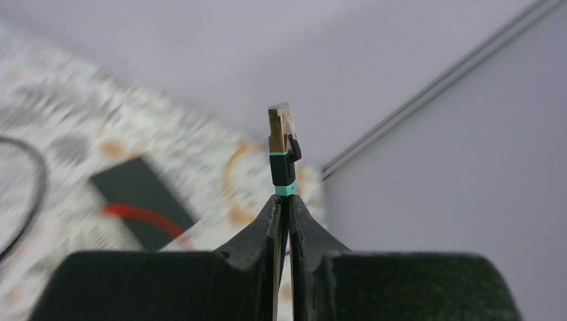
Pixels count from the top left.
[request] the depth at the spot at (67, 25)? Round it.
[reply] 54 centimetres
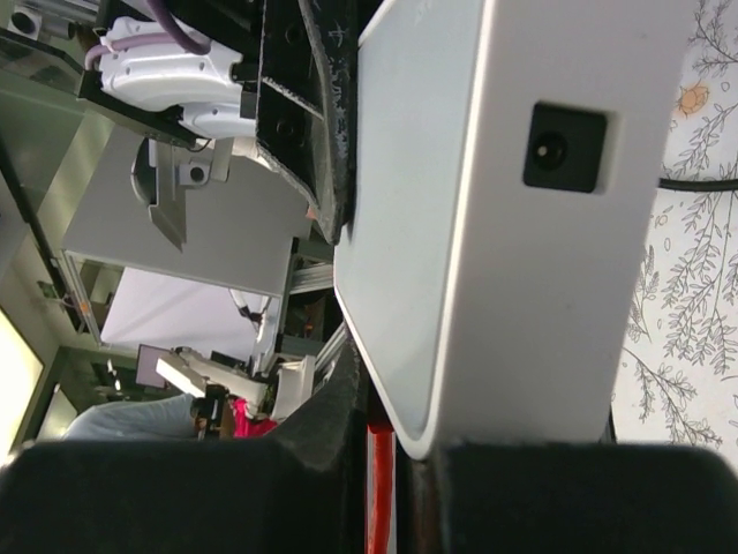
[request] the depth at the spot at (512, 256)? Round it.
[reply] 5 centimetres
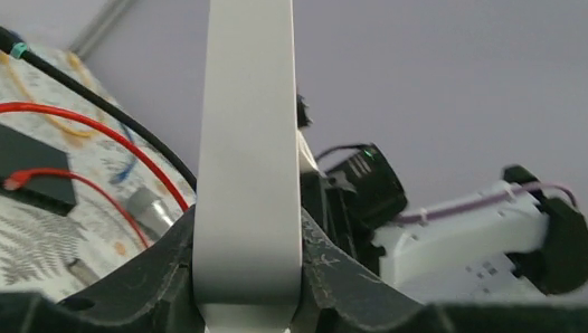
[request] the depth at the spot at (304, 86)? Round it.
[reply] 92 centimetres
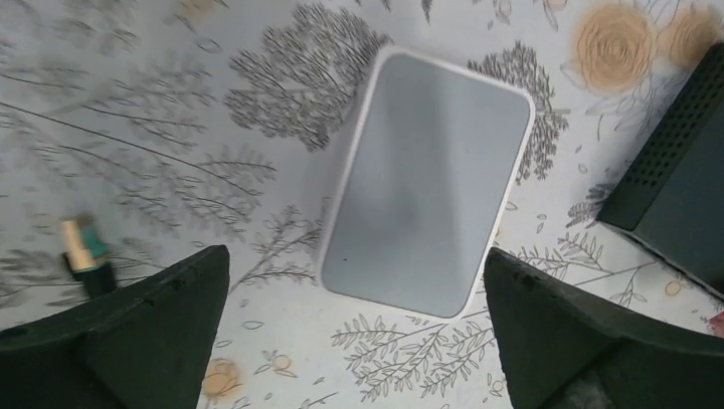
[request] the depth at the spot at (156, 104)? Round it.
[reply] 18 centimetres
